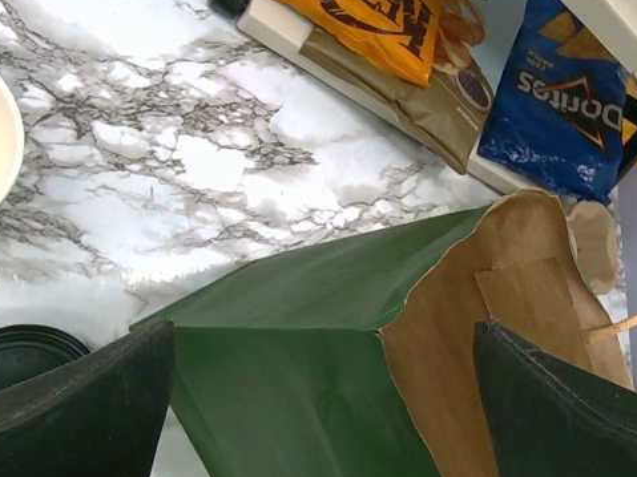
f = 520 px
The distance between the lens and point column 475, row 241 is 190 millimetres.
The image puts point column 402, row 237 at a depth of 215 millimetres.
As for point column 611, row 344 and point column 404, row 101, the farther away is point column 404, row 101.
